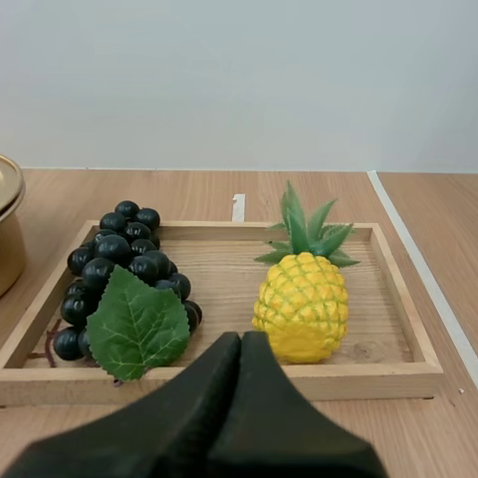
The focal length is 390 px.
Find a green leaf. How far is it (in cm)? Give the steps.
Location: (138, 323)
Edges: (113, 376), (160, 289)
Span in pixels = √((160 − 113)² + (376 − 289)²) = 99 px
True span ≈ 5.2 cm
Depth = focal length × true span ÷ span in pixels = 390 × 5.2 ÷ 99 = 20.5 cm
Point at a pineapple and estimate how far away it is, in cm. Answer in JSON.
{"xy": [301, 304], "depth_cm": 21.8}
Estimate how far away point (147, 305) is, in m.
0.218
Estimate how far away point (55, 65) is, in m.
0.397
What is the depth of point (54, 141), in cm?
44.6
